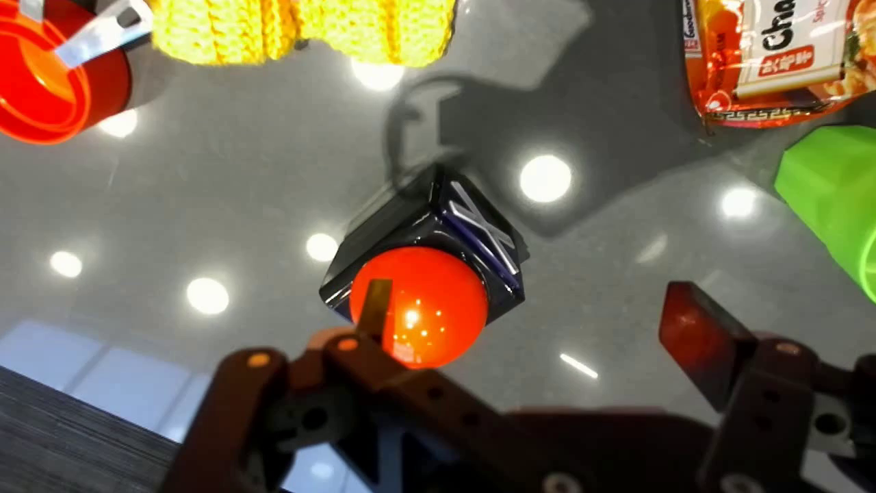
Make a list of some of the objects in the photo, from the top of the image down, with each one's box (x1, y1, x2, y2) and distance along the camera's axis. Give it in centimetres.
1. red cup: [0, 0, 131, 144], 34.2 cm
2. orange noodle packet: [681, 0, 876, 128], 29.0 cm
3. green plastic cup: [775, 126, 876, 303], 29.7 cm
4. black box: [320, 164, 529, 323], 30.3 cm
5. orange ball: [350, 246, 488, 368], 29.1 cm

